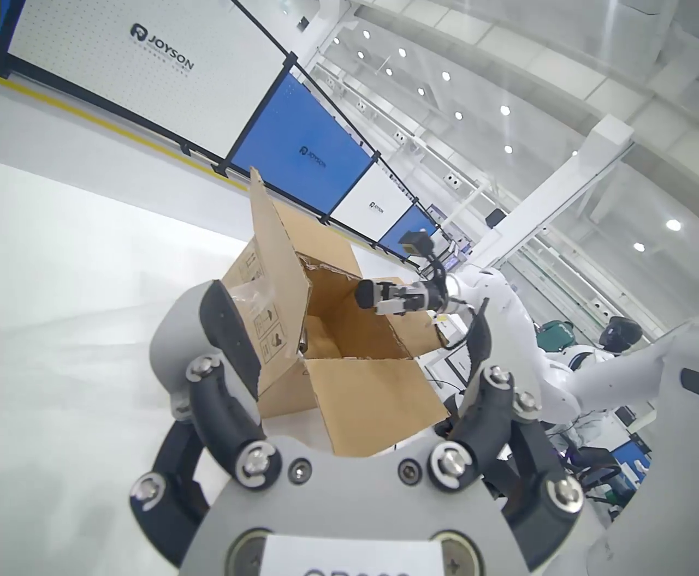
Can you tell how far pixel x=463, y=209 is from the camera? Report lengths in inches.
It's roughly 302.7 inches from the lens.

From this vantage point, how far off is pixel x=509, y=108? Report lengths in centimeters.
I'd estimate 677.8 centimeters.

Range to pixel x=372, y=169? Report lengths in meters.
About 3.359 meters from the camera.

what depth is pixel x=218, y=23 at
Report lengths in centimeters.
Depth: 162.0 centimeters.

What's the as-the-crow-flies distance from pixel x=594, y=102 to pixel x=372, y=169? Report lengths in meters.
It comes to 6.321 meters.

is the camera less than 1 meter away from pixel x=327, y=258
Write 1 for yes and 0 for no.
1

